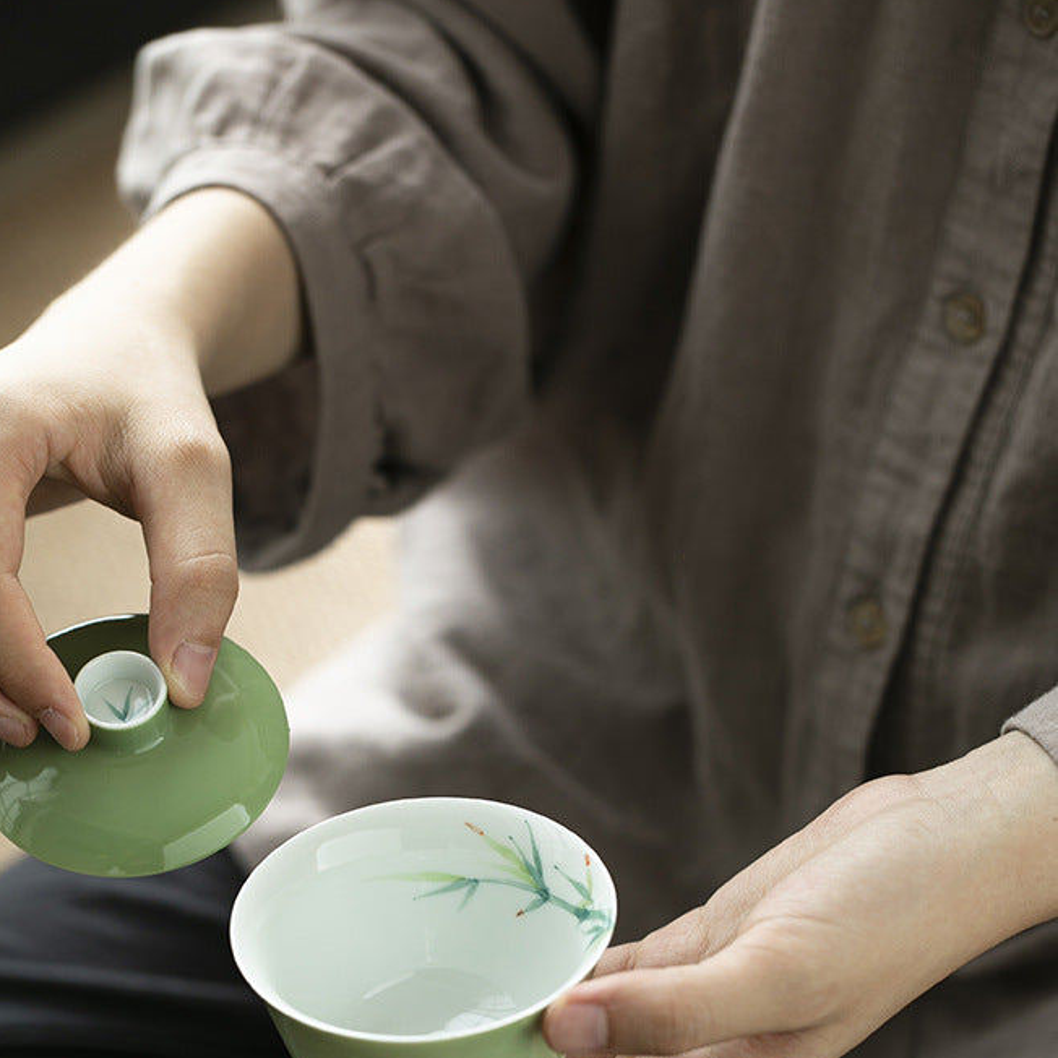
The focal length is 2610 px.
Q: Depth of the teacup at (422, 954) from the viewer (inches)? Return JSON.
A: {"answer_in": 26.8}
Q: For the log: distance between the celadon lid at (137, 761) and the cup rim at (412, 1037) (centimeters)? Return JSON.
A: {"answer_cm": 10.7}
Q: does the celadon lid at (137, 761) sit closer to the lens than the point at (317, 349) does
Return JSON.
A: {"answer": true}
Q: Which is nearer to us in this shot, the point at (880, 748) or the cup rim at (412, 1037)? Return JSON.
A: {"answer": "cup rim at (412, 1037)"}
